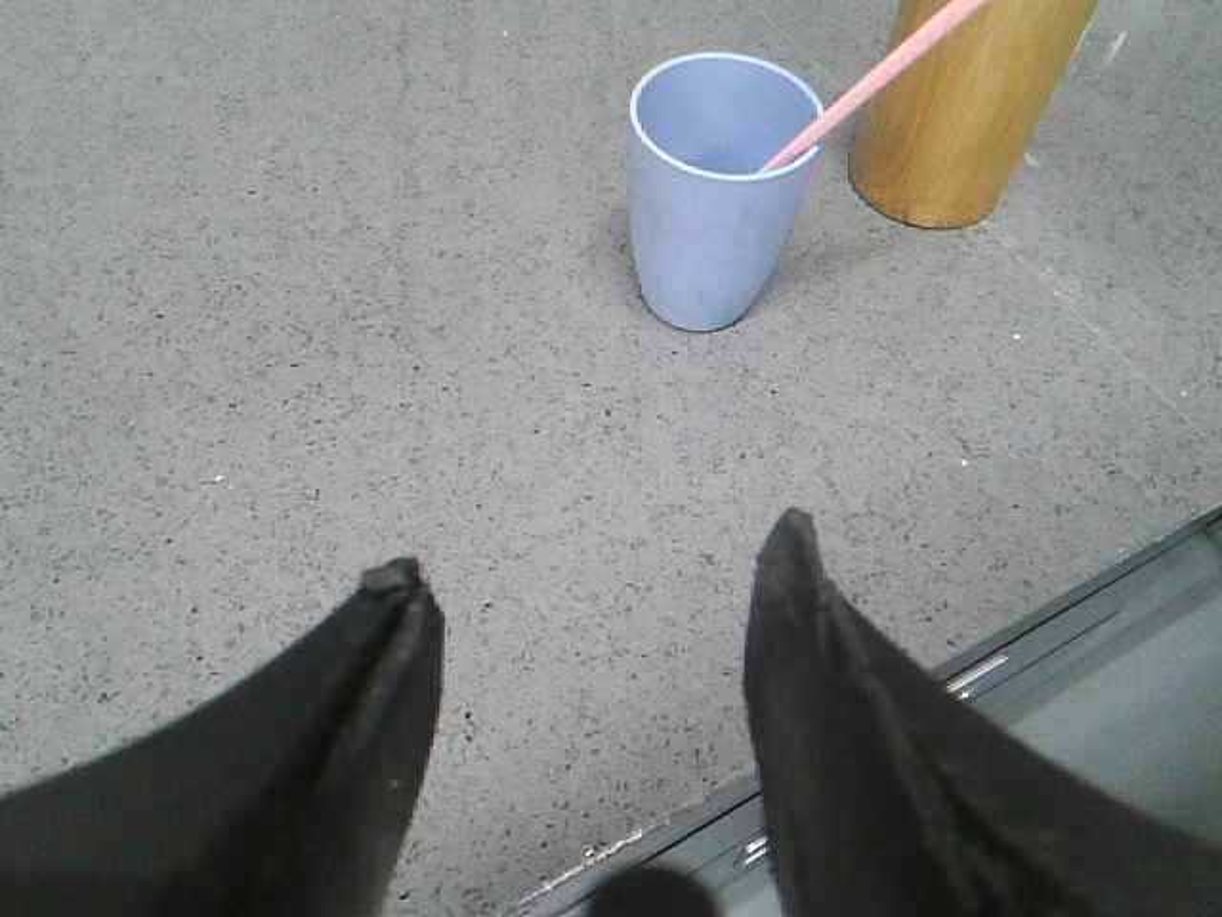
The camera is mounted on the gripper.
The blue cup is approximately 69 mm in width.
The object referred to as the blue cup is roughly 117 mm long.
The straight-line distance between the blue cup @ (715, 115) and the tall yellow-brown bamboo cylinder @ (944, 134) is 120 mm.
